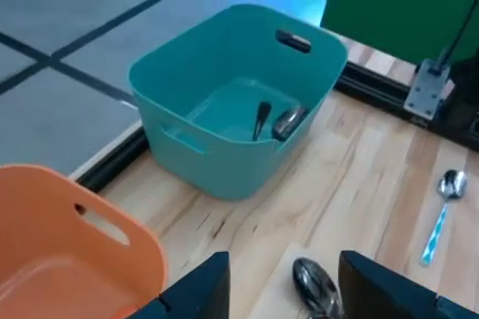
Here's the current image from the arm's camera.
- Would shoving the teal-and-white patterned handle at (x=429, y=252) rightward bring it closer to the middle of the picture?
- No.
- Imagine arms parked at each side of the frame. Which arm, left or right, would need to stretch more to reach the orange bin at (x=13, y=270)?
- Right.
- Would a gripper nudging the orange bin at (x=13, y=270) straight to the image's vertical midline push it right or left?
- Right.
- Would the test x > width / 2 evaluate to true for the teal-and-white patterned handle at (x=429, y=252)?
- Yes.
